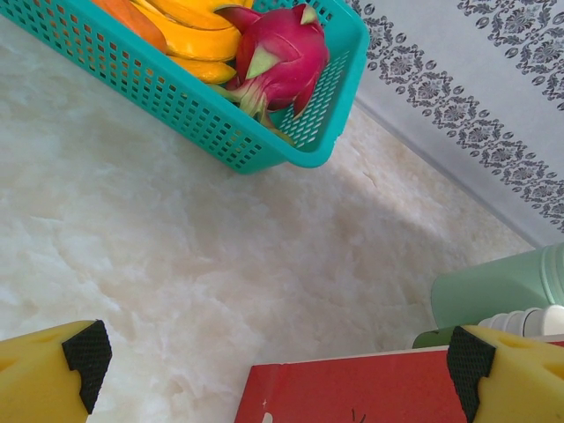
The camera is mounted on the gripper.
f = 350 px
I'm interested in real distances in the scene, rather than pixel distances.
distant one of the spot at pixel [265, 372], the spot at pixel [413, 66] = the spot at pixel [413, 66]
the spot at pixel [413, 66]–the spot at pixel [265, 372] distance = 461 mm
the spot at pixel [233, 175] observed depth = 371 mm
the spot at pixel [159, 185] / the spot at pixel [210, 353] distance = 158 mm
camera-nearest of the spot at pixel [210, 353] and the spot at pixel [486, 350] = the spot at pixel [486, 350]
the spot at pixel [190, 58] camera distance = 361 mm
